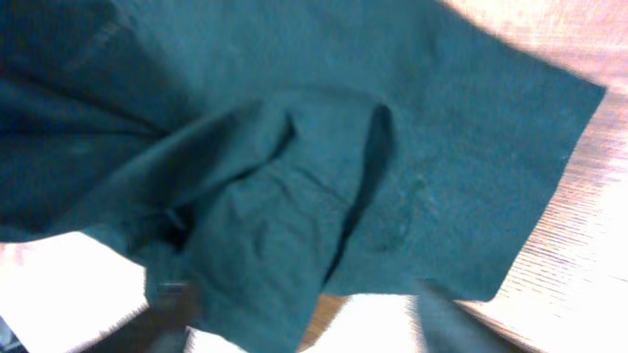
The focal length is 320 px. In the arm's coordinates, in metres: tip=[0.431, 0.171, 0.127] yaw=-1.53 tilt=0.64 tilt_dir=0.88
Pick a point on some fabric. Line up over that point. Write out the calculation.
Fabric: at (301, 148)
Where the gripper would land: (399, 232)
Error right in the picture ~ -0.066 m
Error up in the picture ~ 0.051 m
Picture right, in the arm's axes = (cos(yaw), sin(yaw)) = (cos(-1.53), sin(-1.53)) = (0.041, -0.999)
Picture up, in the arm's axes = (-sin(yaw), cos(yaw)) = (0.999, 0.041)
Move = error right * picture right + error up * picture up = -0.066 * (0.041, -0.999) + 0.051 * (0.999, 0.041) = (0.048, 0.068) m
Goal = tip + move = (0.431, 0.171) + (0.048, 0.068) = (0.479, 0.239) m
Length of the move = sqrt(0.048**2 + 0.068**2) = 0.083 m
Lined up before moving (within 0.02 m)? 0.083 >= 0.02, so no
